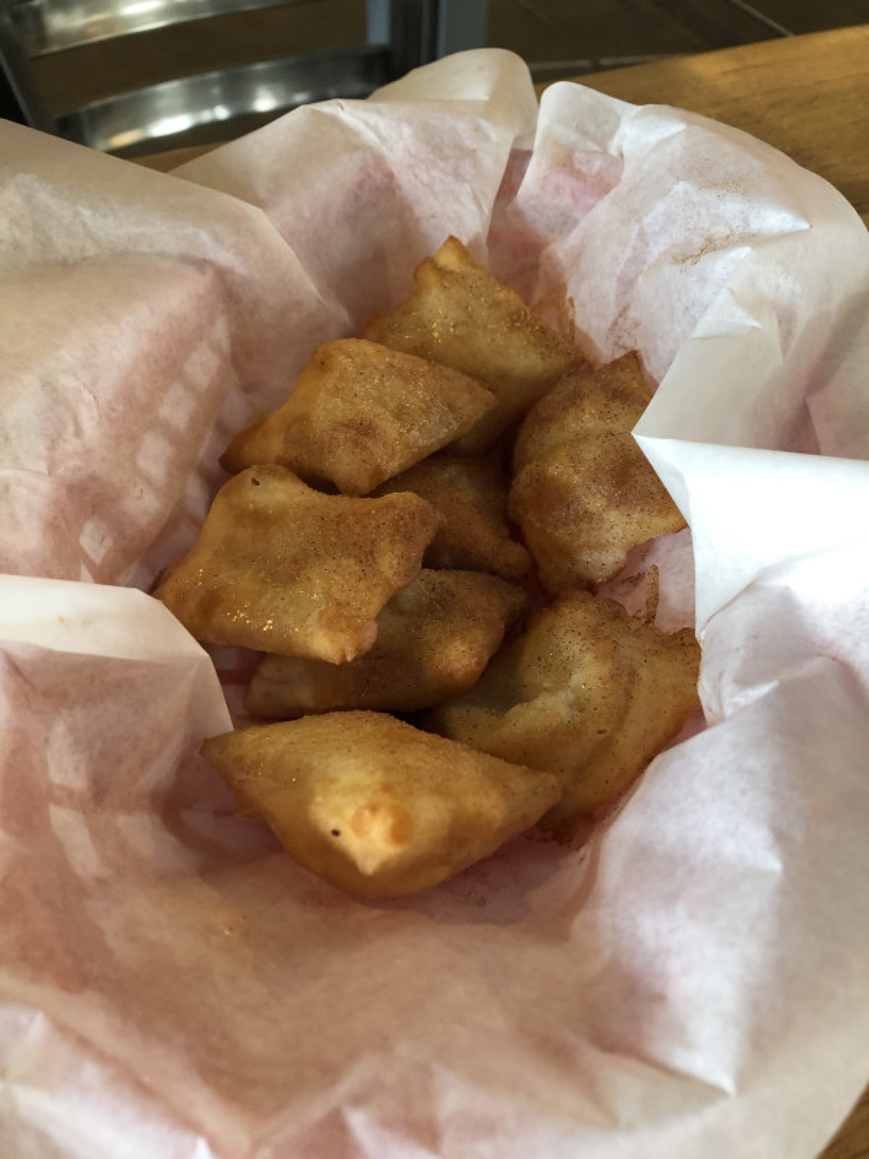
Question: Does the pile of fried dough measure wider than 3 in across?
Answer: Yes.

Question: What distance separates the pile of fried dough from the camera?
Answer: 13.3 in.

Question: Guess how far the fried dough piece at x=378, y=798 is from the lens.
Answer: 11.0 in.

